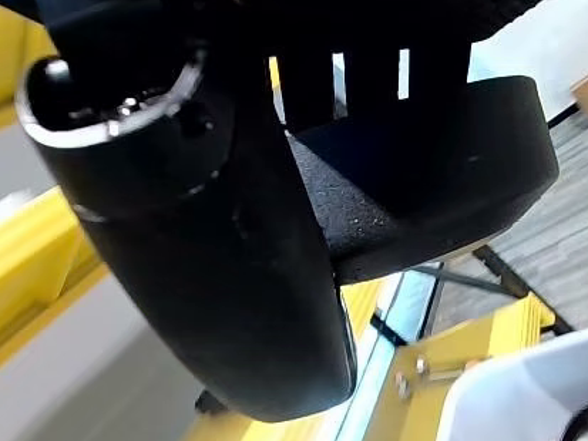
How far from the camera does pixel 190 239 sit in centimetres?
6.3

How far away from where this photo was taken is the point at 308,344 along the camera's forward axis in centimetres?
7.9

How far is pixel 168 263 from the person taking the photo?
0.065 m

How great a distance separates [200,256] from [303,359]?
1.20 inches

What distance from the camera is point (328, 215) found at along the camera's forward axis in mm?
80

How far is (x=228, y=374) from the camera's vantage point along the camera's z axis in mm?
81

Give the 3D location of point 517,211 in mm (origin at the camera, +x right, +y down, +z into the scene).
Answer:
(45, -2, 82)

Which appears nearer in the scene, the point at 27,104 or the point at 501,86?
the point at 27,104

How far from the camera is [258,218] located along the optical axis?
0.206 ft

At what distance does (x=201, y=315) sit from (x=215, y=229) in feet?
0.057

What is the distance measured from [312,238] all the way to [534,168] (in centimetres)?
4.8

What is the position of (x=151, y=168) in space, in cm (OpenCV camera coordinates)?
(-1.8, -0.7, 5.6)

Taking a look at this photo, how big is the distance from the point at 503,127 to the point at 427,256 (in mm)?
30

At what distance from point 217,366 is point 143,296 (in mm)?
21

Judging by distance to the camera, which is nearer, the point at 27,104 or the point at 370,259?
the point at 27,104

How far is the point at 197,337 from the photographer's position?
0.245 feet

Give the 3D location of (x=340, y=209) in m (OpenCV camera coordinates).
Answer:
(0.009, -0.002, 0.079)

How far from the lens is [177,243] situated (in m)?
0.063

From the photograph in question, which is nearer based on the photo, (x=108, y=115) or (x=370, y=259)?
(x=108, y=115)

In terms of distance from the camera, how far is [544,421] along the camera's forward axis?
16.74 inches
